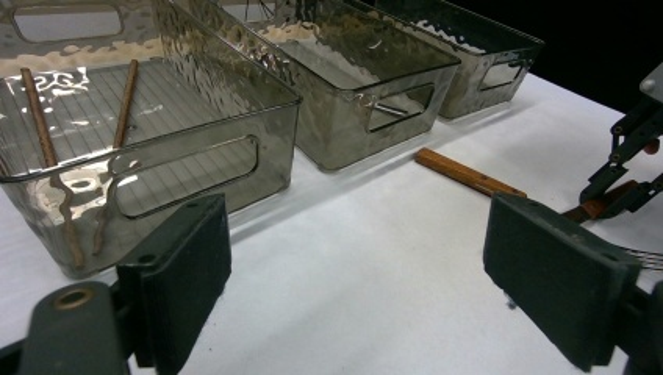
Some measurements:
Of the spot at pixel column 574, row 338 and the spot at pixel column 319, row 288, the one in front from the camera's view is the spot at pixel column 574, row 338.
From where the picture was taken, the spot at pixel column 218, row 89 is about 303 millimetres away.
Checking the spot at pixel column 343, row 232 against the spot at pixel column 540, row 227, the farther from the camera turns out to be the spot at pixel column 343, row 232.
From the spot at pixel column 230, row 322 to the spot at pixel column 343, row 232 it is 95 millimetres.
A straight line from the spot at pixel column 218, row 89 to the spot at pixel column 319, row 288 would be 202 millimetres long.
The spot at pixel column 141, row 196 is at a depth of 234 millimetres.
